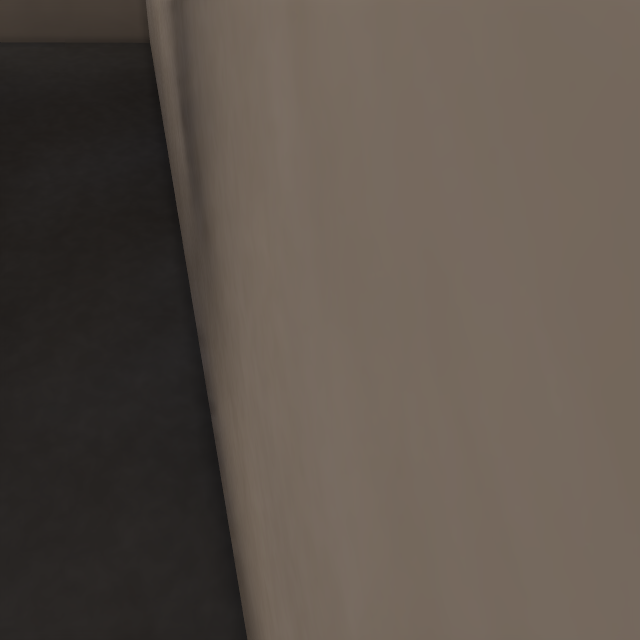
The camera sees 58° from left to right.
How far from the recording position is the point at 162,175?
208.5 cm

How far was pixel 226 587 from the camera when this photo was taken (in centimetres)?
116.0

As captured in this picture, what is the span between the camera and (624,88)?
0.09 metres

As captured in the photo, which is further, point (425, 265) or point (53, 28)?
point (53, 28)

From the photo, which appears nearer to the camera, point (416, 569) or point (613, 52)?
point (613, 52)

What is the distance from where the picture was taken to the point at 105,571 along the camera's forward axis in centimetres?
115.6

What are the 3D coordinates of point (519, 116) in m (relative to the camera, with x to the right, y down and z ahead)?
(0.040, -0.041, 0.116)

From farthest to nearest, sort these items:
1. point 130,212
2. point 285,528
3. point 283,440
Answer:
1. point 130,212
2. point 285,528
3. point 283,440

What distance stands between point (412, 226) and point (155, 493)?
124.1 centimetres

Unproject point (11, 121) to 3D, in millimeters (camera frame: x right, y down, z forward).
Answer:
(-1177, -758, 2218)

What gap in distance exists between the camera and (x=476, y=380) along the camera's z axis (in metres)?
0.14

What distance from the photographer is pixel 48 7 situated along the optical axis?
2599 millimetres

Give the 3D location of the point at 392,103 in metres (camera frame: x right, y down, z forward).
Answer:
(0.022, -0.065, 0.174)

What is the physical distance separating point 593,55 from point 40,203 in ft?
6.82

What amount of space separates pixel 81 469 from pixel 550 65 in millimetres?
1375

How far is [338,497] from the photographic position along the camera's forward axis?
295 millimetres

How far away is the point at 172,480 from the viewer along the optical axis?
130.1cm

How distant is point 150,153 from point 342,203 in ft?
6.96

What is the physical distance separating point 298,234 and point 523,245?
0.20m

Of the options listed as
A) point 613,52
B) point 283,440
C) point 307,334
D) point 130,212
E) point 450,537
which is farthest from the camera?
point 130,212

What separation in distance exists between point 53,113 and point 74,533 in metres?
1.75

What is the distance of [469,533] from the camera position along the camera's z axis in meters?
0.16

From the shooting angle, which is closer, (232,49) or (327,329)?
(327,329)
